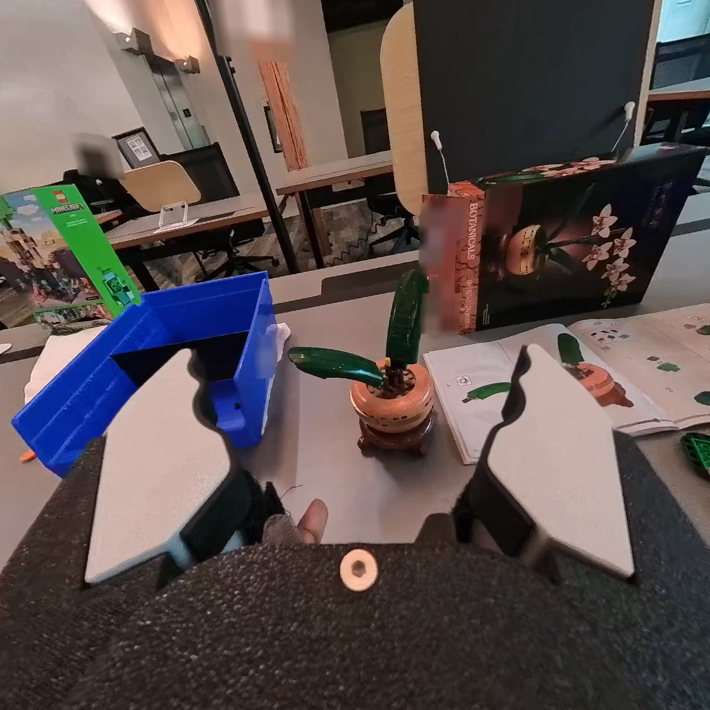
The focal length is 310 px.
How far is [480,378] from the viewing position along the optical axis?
0.378 m

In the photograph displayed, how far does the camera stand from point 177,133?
456.0cm

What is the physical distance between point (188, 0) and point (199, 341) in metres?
6.987

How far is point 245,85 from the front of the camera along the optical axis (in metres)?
4.592

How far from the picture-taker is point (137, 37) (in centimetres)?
360.9

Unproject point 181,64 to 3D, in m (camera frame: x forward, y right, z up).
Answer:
(4.769, -2.628, 4.421)

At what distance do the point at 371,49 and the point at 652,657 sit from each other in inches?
275.92

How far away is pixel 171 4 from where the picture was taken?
4.581 metres

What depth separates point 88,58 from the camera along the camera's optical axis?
3.405 m

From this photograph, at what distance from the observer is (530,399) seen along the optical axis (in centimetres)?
8.8

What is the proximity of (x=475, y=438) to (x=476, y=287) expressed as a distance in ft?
0.670

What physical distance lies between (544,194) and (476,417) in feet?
0.855

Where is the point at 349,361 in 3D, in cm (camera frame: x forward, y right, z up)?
(25.5, -0.4, -0.6)

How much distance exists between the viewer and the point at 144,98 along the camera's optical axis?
3.895m

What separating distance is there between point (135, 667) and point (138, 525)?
0.083 ft

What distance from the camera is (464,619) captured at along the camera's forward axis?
4.4 centimetres

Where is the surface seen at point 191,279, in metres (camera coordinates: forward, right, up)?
(3.063, -1.595, 0.734)
